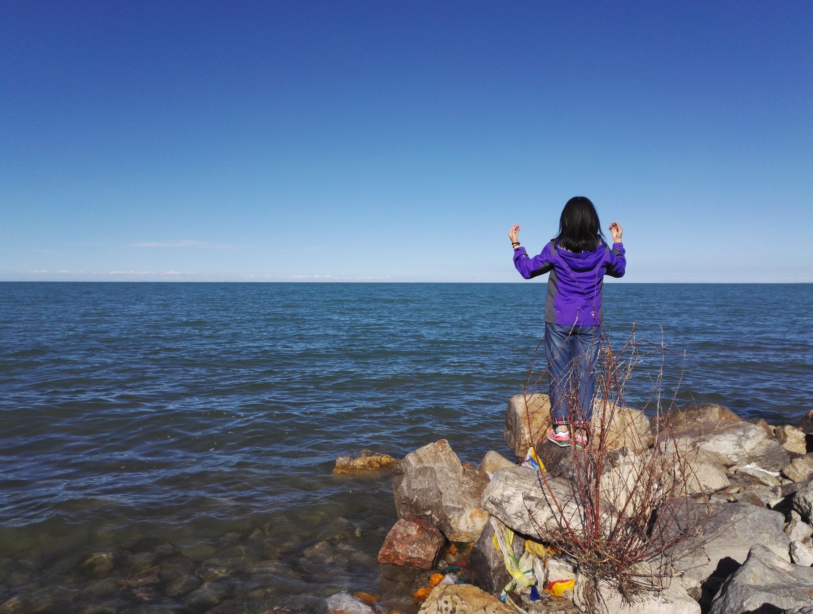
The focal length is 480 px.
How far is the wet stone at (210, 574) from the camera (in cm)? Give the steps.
Edge pixels: (196, 574), (230, 571)
Actual size ≈ 36.8 cm
Size in pixels = √((230 − 196)² + (574 − 571)²) = 34 px
Distance from the camera = focal length × actual size ÷ size in pixels = 480 × 36.8 ÷ 34 = 519.5 cm
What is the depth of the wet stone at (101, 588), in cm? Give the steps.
Edge pixels: (80, 592), (117, 584)
Actual size ≈ 38.9 cm
Size in pixels = √((117 − 80)² + (592 − 584)²) = 38 px
Distance from the camera = focal length × actual size ÷ size in pixels = 480 × 38.9 ÷ 38 = 491.4 cm
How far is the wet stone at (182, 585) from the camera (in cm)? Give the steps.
Edge pixels: (164, 593), (199, 578)
Actual size ≈ 39.5 cm
Size in pixels = √((199 − 164)² + (593 − 578)²) = 38 px
Distance from the camera = focal length × actual size ÷ size in pixels = 480 × 39.5 ÷ 38 = 498.9 cm
